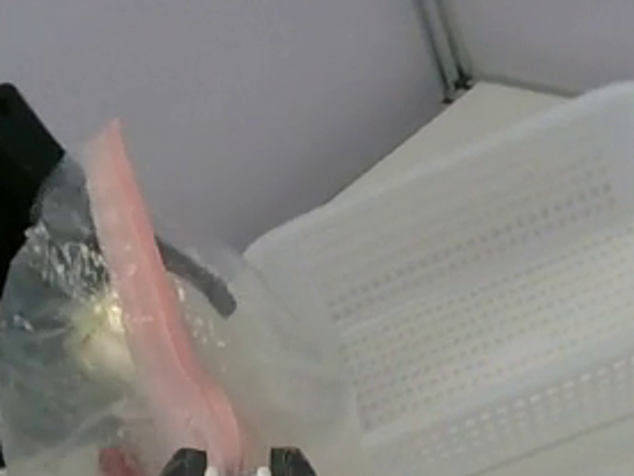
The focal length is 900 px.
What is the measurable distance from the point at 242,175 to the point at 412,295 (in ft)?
0.95

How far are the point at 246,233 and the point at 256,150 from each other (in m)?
0.09

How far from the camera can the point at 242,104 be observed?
0.94 metres

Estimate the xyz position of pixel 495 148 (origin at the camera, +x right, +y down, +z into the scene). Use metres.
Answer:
(0.137, -0.068, 0.723)

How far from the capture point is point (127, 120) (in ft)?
2.87

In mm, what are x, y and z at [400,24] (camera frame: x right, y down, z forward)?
(91, -233, 1036)

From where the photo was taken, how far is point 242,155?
95.9 centimetres

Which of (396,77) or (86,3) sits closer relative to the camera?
(86,3)

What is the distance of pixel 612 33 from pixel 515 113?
123 mm

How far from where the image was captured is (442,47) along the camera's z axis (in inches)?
41.92

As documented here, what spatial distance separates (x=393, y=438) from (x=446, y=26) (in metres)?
0.65

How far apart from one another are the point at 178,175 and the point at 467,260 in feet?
1.07

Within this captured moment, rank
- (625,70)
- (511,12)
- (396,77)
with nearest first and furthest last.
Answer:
(625,70) → (511,12) → (396,77)

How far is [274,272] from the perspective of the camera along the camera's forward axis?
729 millimetres

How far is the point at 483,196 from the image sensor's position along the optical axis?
73.2 centimetres

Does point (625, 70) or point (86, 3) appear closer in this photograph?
point (86, 3)

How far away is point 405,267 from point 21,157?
18.36 inches

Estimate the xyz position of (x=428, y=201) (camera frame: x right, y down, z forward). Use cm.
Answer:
(8.7, -2.8, 72.9)

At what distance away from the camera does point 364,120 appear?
3.418 feet

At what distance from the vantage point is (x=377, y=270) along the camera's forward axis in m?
0.74

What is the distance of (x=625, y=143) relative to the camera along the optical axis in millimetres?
722

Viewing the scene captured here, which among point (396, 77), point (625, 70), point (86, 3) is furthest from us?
point (396, 77)
